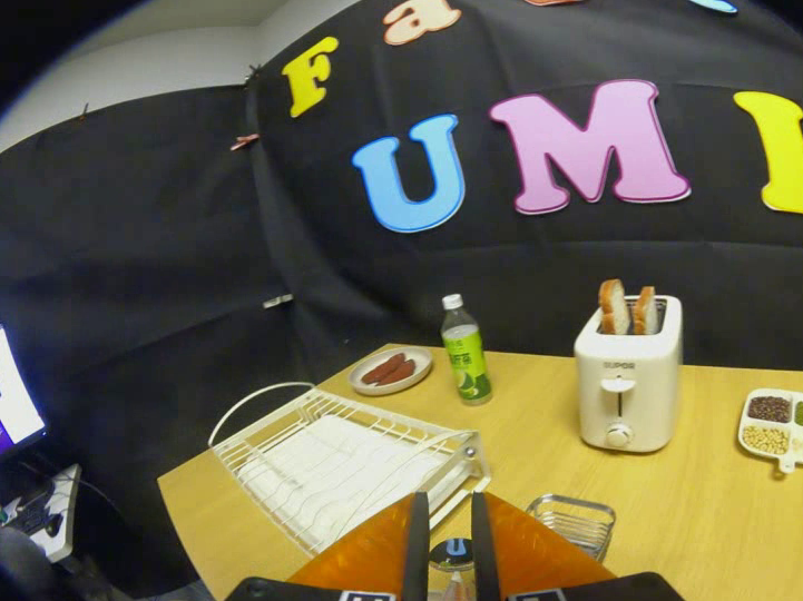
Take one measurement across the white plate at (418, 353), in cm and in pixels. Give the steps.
Physical size ≈ 19.8 cm
Edge pixels: (351, 384), (431, 357)
Size in the image = √((431 - 351)² + (384 - 357)²) = 84 px
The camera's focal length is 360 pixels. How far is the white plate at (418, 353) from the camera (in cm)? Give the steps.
Distance from the camera = focal length · physical size / size in the image = 360 · 19.8 / 84 = 84.9 cm
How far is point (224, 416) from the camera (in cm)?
101.1
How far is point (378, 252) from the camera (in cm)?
93.7
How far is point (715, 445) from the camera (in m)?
0.361
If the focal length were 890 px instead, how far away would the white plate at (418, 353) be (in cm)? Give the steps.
Distance from the camera = focal length · physical size / size in the image = 890 · 19.8 / 84 = 209.8 cm
